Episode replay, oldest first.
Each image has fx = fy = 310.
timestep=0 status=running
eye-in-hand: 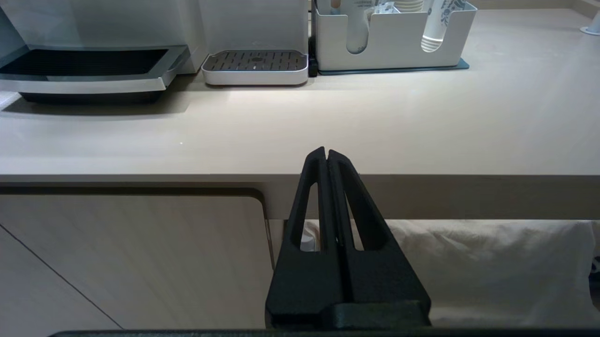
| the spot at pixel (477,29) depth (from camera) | 0.747 m |
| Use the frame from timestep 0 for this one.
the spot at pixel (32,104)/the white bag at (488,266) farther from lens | the white bag at (488,266) |
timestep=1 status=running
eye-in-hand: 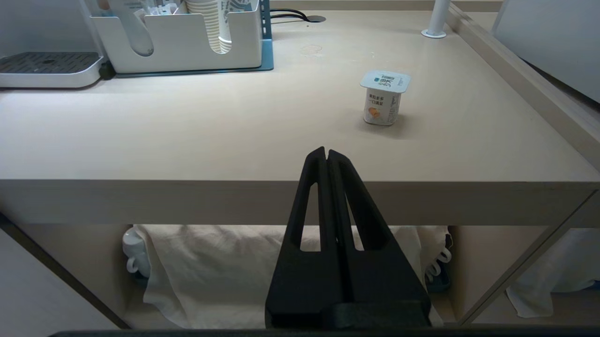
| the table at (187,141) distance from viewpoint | 0.427 m |
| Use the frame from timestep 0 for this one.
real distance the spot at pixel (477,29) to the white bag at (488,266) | 0.573 m |
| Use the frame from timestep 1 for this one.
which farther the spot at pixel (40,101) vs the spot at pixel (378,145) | the spot at pixel (40,101) |
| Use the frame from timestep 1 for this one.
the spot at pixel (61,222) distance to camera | 0.440 m |
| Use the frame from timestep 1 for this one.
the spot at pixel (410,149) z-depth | 0.410 m |
